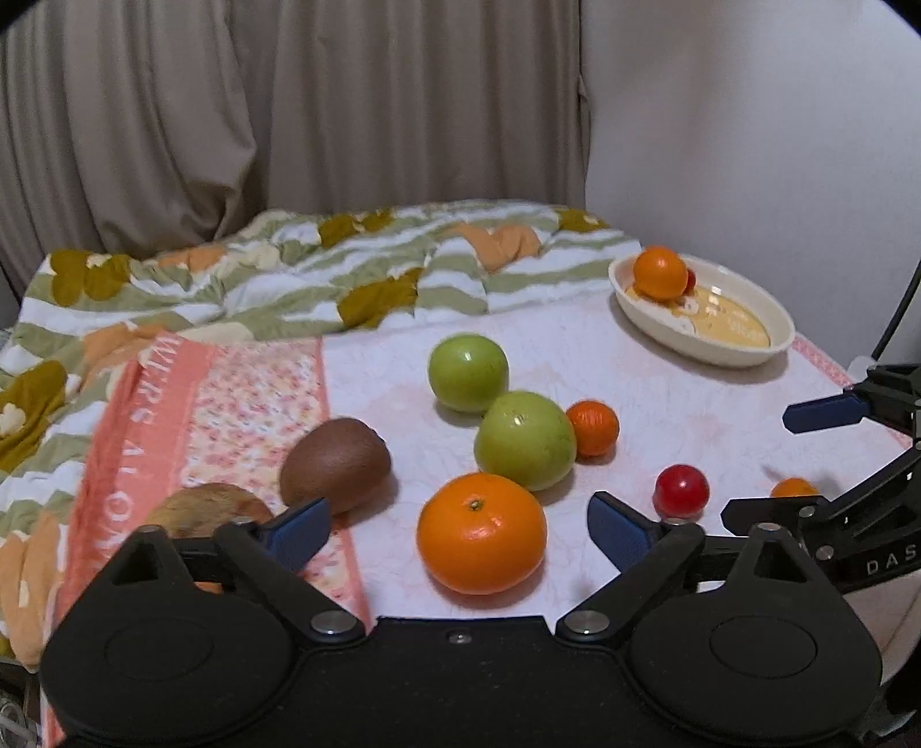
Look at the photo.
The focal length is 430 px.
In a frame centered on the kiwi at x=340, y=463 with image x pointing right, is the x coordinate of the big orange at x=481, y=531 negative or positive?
positive
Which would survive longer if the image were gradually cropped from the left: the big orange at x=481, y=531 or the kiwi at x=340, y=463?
the big orange
